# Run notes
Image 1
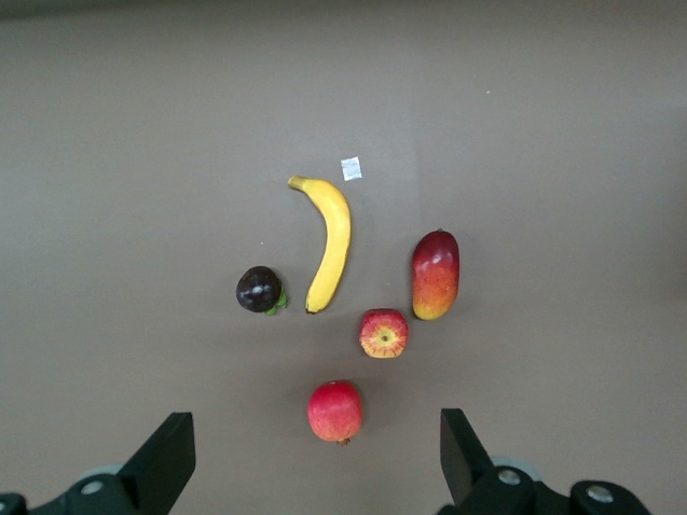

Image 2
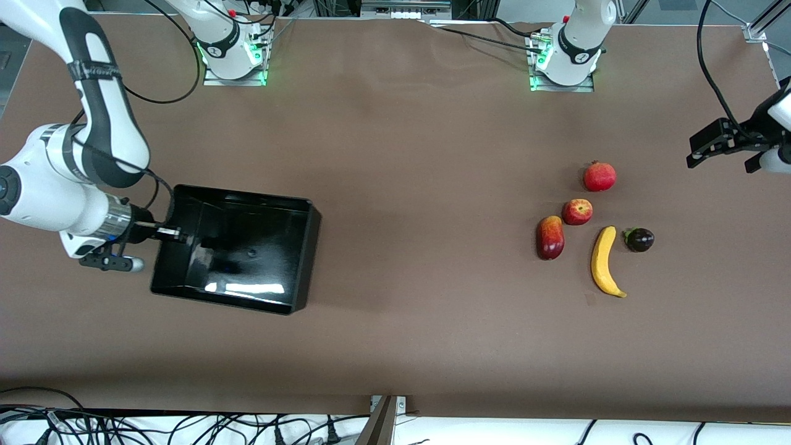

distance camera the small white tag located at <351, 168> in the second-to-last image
585 mm

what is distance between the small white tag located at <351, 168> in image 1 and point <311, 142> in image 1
66 mm

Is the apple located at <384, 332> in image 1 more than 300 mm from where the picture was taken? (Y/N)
Y

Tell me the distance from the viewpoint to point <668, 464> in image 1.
607 mm

